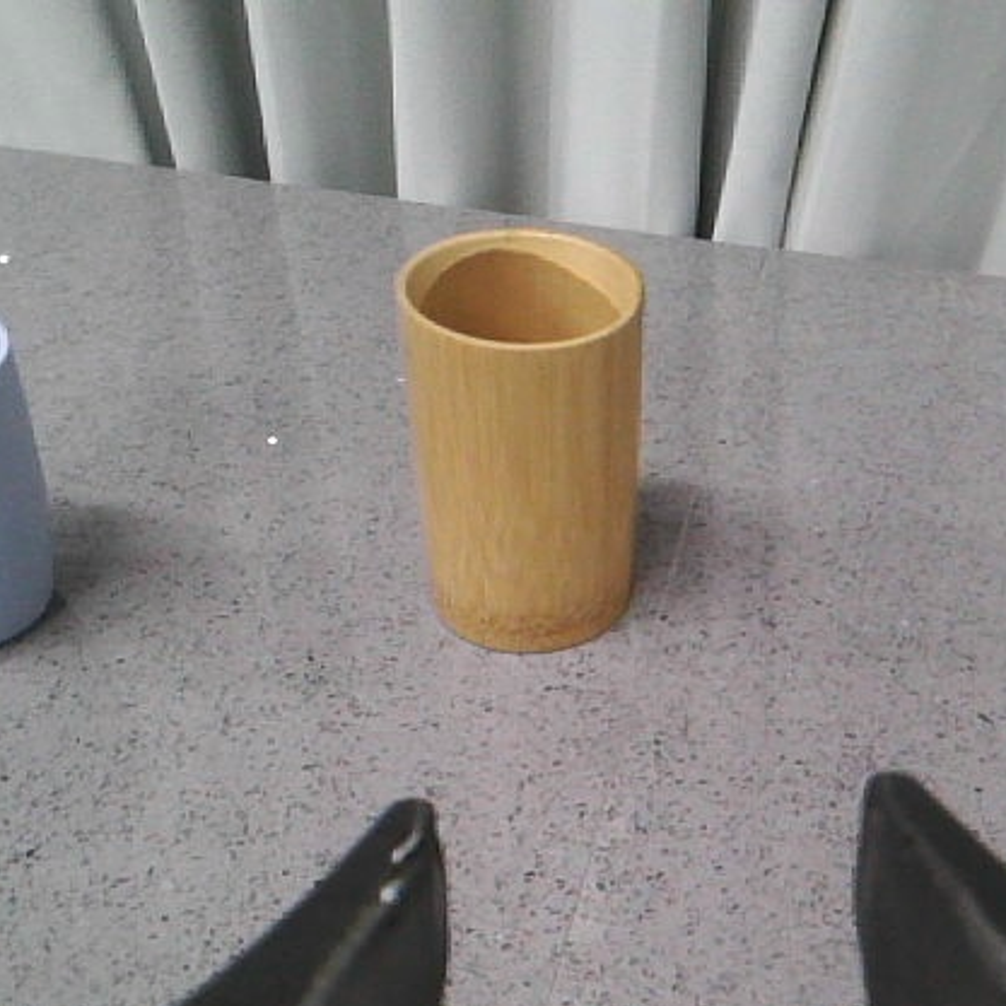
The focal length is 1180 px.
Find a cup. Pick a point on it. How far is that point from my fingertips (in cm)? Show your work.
Where the fingertips would meet: pixel (671, 877), depth: about 11.7 cm
Cup: pixel (522, 319), depth: about 43.2 cm
Ahead = object depth - fingertip depth = 43.2 - 11.7 = 31.5 cm
Right of the fingertips: about -4.6 cm
Down from the fingertips: about -11.6 cm
Straight-line distance = sqrt(ahead^2 + right^2 + down^2) = sqrt(31.5^2 + (-4.6)^2 + (-11.6)^2) = 33.9 cm
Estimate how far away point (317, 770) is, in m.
0.388
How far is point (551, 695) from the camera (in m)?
0.418
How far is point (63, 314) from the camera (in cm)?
60.9
